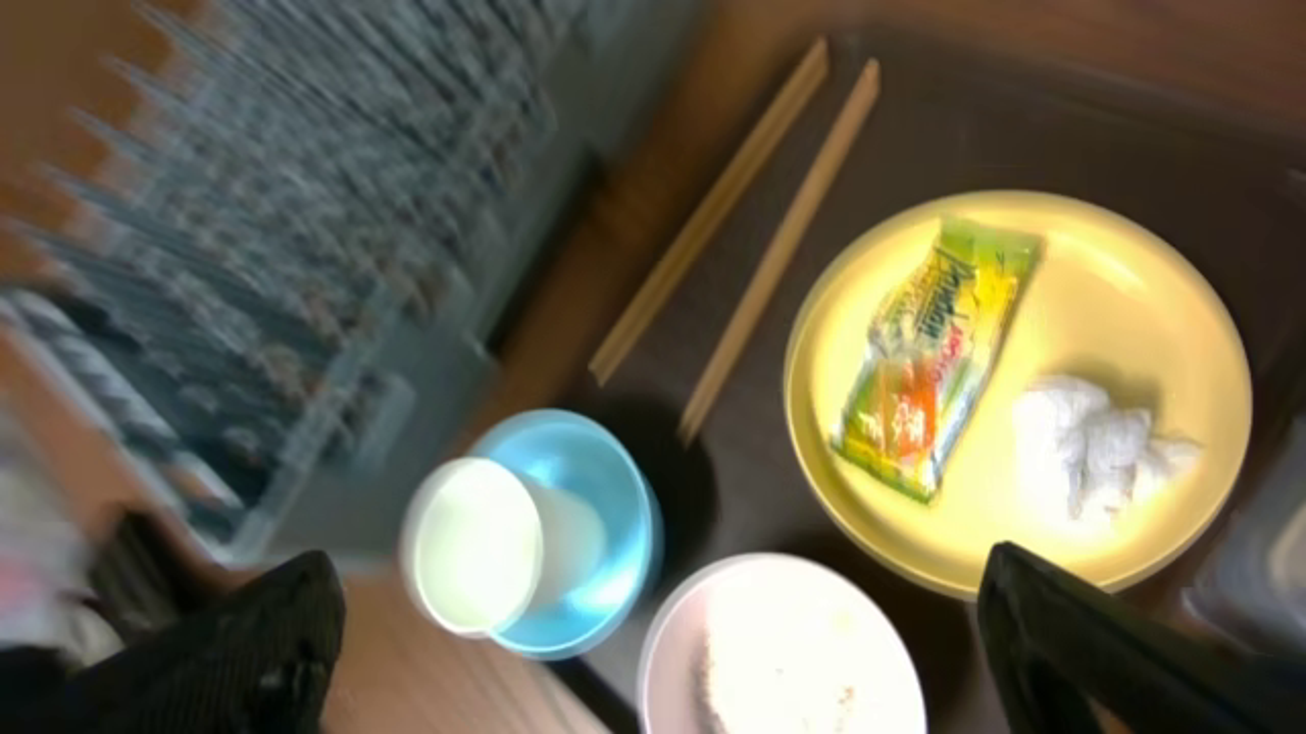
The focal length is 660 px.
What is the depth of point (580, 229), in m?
0.439
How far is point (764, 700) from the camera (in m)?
0.314
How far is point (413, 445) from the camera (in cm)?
40.7
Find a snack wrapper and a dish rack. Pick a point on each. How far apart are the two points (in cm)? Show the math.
Snack wrapper: pixel (945, 312), depth ~ 32.4 cm
Dish rack: pixel (266, 312), depth ~ 51.2 cm
Offset in the image plane ~ 44.3 cm
Depth offset = 51.2 - 32.4 = 18.8 cm
Total distance = sqrt(offset in the image plane**2 + depth offset**2) = sqrt(44.3**2 + 18.8**2) = 48.1 cm
